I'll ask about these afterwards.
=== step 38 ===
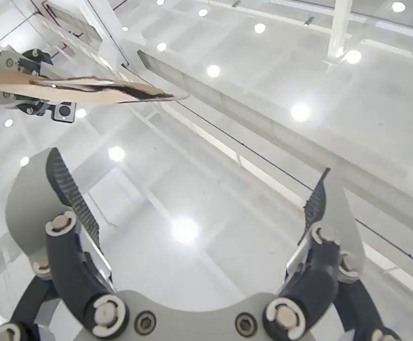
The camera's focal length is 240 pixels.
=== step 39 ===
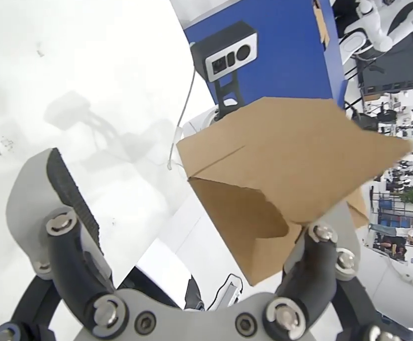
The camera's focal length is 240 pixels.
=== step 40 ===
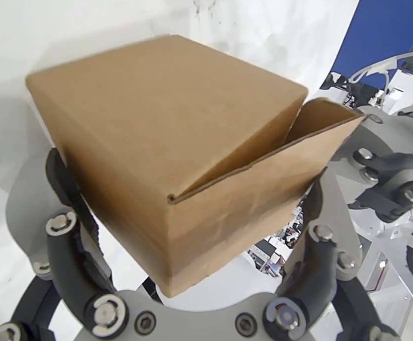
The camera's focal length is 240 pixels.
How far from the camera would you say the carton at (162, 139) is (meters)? 0.07 m
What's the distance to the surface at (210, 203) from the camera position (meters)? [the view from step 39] 0.11 m
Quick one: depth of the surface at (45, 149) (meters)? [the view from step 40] 0.11 m
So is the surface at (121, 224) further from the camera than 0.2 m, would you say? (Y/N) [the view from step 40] N
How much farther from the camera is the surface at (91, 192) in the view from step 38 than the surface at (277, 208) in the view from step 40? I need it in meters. 6.11 m
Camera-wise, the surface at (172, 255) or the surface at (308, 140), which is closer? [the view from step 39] The surface at (308, 140)
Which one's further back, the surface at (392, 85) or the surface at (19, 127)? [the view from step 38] The surface at (19, 127)
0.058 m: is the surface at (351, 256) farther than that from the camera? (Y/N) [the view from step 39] Y
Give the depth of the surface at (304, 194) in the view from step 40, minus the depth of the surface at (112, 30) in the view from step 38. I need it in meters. -6.04 m
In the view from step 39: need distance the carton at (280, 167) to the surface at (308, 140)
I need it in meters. 0.02 m
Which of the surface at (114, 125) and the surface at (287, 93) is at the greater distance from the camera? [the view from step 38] The surface at (114, 125)
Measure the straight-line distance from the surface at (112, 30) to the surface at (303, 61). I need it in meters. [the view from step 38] 5.11 m
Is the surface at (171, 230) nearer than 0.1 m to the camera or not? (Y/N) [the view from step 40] Y
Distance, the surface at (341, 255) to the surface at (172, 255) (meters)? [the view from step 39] 0.95 m
